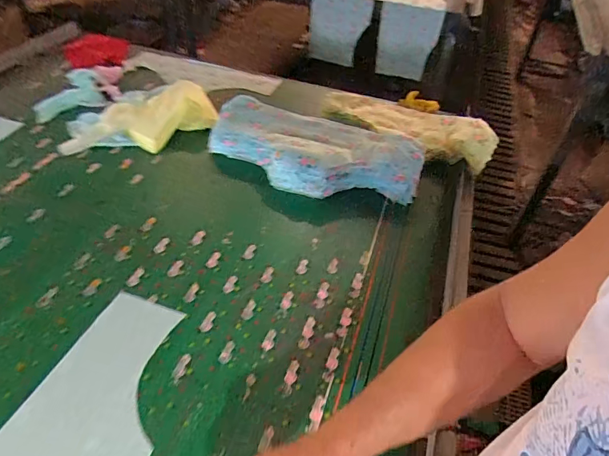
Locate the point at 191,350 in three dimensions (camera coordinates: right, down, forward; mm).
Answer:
(-164, 181, 623)

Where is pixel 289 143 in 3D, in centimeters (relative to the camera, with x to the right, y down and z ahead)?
(-3.1, -17.8, 87.7)

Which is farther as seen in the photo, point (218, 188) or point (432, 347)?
point (218, 188)

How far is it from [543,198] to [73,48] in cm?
212.6

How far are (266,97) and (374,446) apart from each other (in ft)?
3.249

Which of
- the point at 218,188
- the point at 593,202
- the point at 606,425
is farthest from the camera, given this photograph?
the point at 593,202

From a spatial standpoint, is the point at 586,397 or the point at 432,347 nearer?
the point at 586,397

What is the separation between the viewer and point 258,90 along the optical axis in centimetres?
119.1

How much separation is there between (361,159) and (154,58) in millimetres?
819

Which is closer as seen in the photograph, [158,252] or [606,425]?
[606,425]

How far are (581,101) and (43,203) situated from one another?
1.870 m

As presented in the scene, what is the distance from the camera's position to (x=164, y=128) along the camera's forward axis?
0.978m

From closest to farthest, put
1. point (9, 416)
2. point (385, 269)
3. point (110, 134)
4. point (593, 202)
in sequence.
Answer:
point (9, 416) < point (385, 269) < point (110, 134) < point (593, 202)

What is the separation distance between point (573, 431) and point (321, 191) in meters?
0.663

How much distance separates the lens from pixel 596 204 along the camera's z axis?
2144 millimetres

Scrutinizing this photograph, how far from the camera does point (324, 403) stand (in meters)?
0.563

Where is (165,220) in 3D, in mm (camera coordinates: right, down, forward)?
(-259, -15, 805)

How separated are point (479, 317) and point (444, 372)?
6.4 cm

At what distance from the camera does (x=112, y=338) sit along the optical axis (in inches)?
24.83

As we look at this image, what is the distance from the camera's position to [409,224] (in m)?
0.830

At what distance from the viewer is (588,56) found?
4.812ft

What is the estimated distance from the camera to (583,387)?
0.791 ft

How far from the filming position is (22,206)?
0.854 meters
